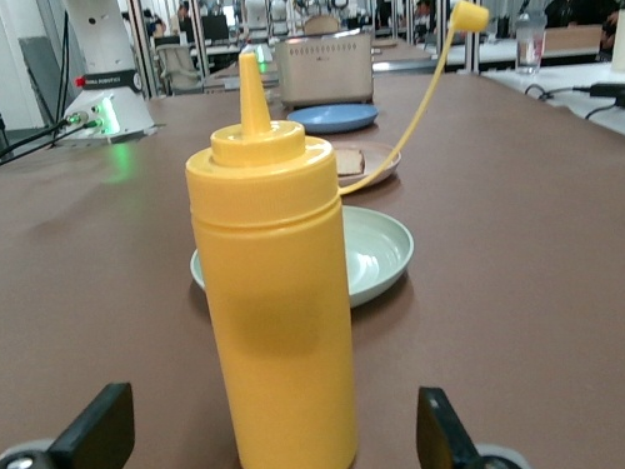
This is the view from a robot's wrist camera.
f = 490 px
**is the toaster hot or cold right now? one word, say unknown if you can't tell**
Unknown

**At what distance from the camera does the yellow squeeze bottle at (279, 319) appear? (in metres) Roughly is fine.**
0.19

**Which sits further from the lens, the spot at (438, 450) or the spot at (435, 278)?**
spot at (435, 278)

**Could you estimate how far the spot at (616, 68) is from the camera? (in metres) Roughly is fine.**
1.48

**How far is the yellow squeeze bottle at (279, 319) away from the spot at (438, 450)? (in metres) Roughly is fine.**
0.09

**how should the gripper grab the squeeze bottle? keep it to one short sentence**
Close gently around the middle of its body so it doesn't squirt, and keep it upright.

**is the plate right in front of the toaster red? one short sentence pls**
No, the plate in front of the toaster is blue.

